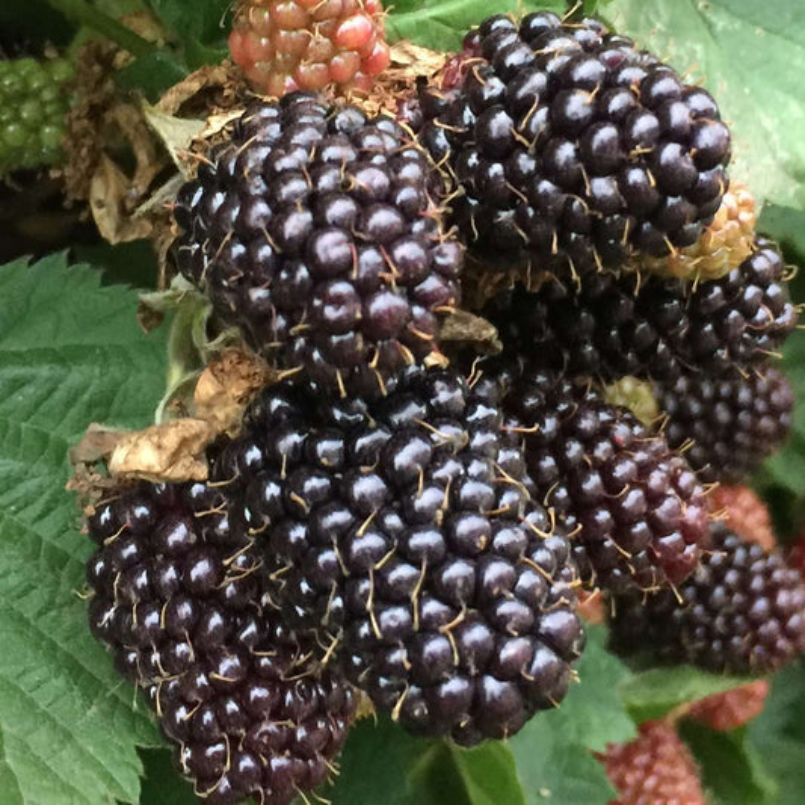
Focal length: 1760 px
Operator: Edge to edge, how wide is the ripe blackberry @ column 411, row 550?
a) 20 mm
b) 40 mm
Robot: a
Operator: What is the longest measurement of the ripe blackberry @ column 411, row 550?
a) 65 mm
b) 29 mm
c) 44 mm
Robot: b
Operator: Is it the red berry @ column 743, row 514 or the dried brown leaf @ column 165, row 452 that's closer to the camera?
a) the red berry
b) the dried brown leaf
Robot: b
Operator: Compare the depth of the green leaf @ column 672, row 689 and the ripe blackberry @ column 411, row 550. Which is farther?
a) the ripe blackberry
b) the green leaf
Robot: b
